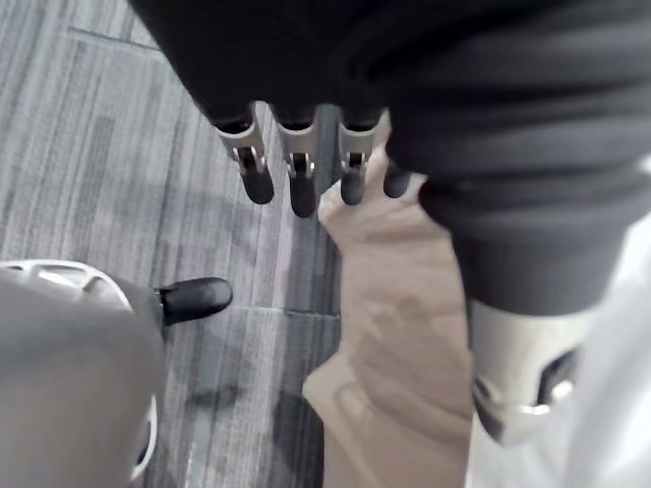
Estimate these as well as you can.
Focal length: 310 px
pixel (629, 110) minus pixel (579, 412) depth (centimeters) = -10.3
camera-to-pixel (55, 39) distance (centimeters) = 55.8
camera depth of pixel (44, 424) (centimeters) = 13.9
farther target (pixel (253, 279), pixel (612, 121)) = pixel (253, 279)
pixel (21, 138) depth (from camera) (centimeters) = 52.7
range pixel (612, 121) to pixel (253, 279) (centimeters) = 61.8
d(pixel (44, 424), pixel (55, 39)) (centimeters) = 73.7
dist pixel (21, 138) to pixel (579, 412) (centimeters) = 80.7
